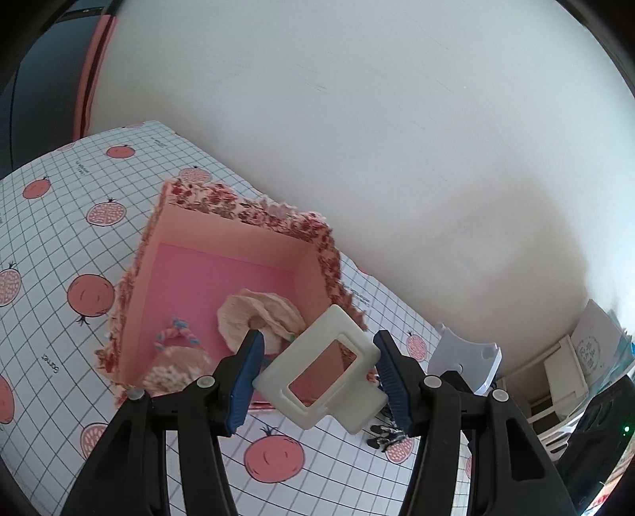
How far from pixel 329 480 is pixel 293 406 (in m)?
0.229

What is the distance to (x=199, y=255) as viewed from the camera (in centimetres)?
31.8

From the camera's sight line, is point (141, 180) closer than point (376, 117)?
Yes

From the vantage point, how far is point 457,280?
1.659 ft

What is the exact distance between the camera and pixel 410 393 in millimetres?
73

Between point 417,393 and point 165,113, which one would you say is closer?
point 417,393

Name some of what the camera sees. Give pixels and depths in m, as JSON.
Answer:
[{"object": "wall", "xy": [397, 139], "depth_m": 0.407}]

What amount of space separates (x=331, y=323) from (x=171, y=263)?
0.898ft

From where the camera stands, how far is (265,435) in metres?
0.223

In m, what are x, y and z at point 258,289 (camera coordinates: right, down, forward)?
(-0.082, 0.026, 0.340)

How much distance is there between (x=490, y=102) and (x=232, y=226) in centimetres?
52.2

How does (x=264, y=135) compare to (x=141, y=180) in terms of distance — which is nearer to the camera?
(x=141, y=180)

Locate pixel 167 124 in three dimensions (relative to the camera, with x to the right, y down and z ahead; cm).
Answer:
(-44.0, -44.0, 52.5)

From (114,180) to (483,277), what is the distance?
2.623 feet

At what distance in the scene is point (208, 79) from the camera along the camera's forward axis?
43.5cm

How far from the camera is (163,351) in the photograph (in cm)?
19.1

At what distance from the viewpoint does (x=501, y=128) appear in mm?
307

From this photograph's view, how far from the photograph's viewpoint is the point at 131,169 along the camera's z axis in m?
0.340
